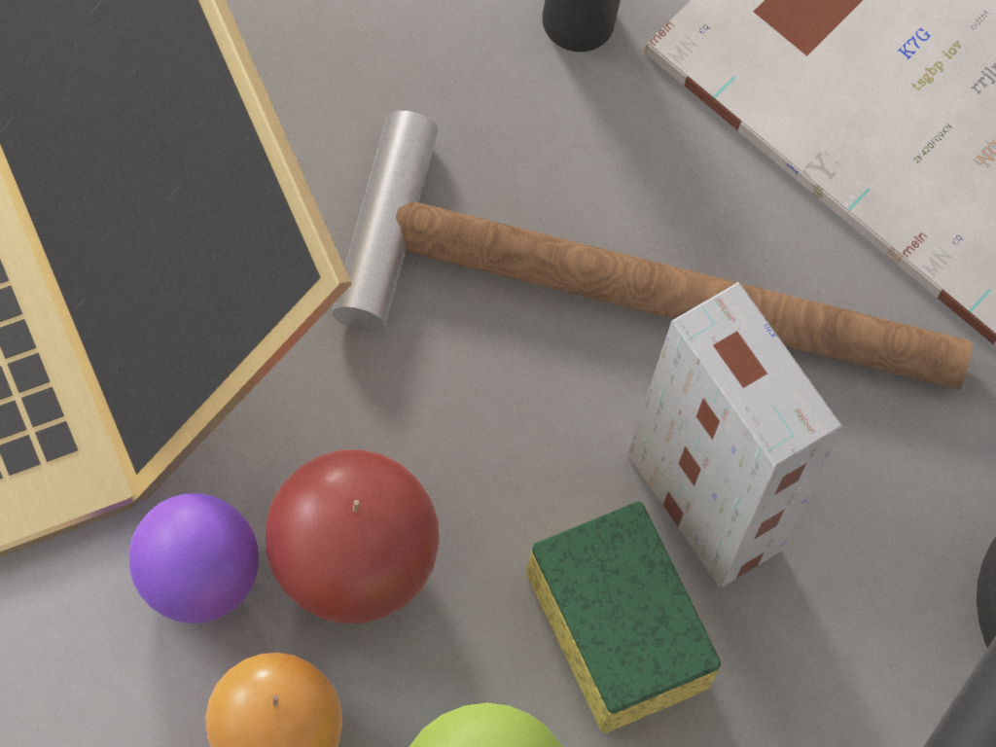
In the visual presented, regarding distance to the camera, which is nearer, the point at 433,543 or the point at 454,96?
the point at 433,543

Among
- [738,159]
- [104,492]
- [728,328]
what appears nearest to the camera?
[728,328]

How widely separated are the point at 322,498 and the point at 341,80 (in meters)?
0.262

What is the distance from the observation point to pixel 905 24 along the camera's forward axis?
68.30 inches

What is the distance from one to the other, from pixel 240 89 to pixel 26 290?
20.1 centimetres

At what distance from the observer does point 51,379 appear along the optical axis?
1.623 meters

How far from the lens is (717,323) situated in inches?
58.62

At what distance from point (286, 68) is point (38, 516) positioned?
0.895ft

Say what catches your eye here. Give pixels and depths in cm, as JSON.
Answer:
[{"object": "box", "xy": [731, 434], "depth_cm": 149.4}, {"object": "hammer", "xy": [591, 270], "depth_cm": 165.3}]

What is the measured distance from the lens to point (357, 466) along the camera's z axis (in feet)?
5.111

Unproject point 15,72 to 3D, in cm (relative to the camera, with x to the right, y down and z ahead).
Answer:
(-23.5, -14.7, 163.9)

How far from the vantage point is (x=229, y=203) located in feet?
4.971

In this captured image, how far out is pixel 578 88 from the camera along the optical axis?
1.717 m

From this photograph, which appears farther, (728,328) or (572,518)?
(572,518)

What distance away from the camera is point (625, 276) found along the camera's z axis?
65.08 inches

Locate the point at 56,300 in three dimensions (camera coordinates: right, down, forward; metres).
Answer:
(-0.214, -0.036, 1.636)

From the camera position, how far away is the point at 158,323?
5.151 feet

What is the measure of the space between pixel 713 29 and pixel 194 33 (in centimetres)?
32.2
